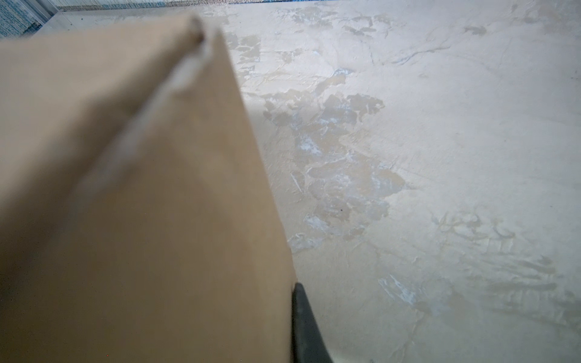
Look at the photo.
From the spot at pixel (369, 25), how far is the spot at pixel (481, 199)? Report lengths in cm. About 23 centimeters apart.
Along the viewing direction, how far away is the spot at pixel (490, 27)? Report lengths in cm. 24 centimeters from the camera.
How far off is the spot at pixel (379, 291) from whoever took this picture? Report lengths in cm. 15 centimeters.
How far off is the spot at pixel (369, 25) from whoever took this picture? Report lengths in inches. 11 inches.
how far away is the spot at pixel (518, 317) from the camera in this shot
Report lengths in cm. About 13 centimeters.
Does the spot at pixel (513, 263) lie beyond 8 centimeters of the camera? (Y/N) Y
